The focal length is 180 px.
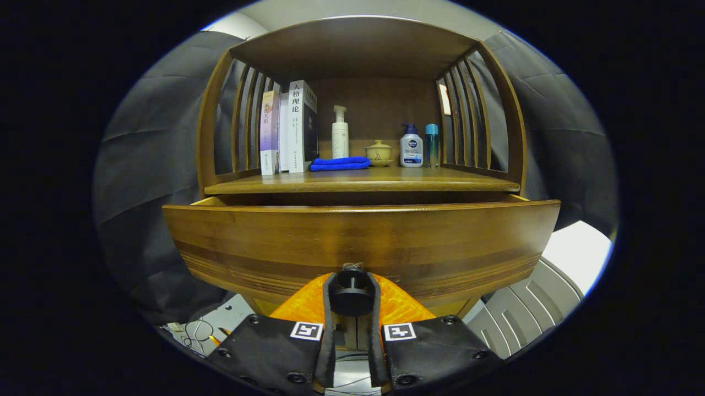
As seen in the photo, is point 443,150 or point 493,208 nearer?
point 493,208

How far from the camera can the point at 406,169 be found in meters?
0.42

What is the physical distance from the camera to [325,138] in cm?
51.9

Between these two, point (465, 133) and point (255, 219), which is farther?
point (465, 133)

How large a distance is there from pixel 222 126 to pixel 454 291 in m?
1.03

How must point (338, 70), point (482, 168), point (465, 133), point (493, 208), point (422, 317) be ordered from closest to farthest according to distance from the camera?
point (422, 317)
point (493, 208)
point (482, 168)
point (465, 133)
point (338, 70)

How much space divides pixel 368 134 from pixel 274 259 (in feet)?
1.62

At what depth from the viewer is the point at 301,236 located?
0.473 feet

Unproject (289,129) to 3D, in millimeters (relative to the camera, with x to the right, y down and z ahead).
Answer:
(-148, -192, 346)

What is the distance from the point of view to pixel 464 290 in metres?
0.16

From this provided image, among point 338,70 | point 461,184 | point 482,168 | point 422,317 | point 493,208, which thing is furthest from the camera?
point 338,70

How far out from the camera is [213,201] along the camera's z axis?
23.0cm

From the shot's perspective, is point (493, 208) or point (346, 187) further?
point (346, 187)

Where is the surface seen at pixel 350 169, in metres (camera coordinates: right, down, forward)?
(-0.013, -0.091, 0.394)

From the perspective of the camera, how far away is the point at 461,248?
14.4 cm

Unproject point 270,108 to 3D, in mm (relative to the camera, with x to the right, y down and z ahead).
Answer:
(-191, -247, 313)

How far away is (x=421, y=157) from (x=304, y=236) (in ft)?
1.37

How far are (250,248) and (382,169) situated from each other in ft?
1.10

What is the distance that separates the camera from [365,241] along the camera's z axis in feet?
0.47

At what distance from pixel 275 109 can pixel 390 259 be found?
416 mm

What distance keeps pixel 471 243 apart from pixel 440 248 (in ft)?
0.12

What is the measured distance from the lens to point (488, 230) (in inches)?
5.48

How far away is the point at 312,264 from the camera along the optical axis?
15.2cm
